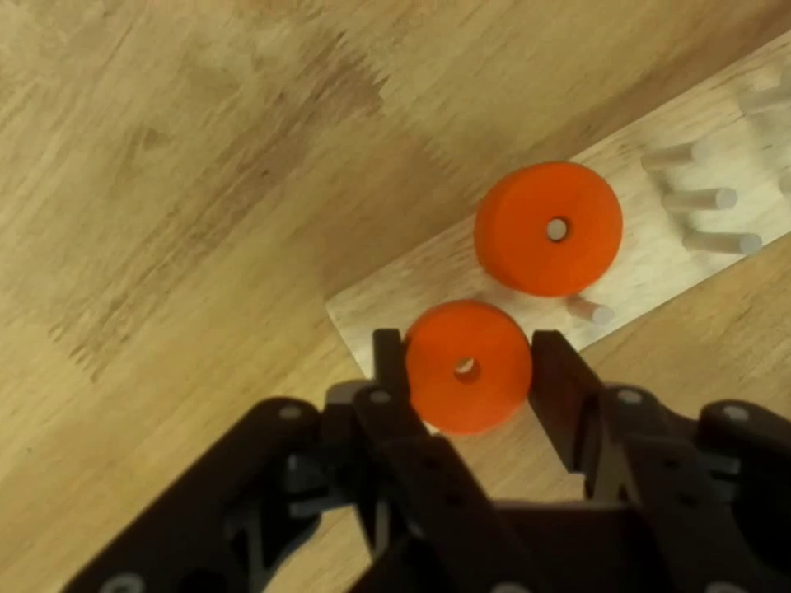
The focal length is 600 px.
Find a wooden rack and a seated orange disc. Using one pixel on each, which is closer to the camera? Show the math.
Wooden rack: pixel (643, 268), depth ≈ 19.3 cm
Seated orange disc: pixel (526, 231), depth ≈ 16.0 cm
Depths: 16.0 < 19.3
Closer: seated orange disc
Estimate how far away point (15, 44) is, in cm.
18.6
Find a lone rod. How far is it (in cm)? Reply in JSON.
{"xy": [590, 310], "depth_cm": 18.0}
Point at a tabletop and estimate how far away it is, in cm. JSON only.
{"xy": [140, 231], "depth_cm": 19.3}
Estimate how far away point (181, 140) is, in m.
0.190
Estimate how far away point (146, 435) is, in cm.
20.1
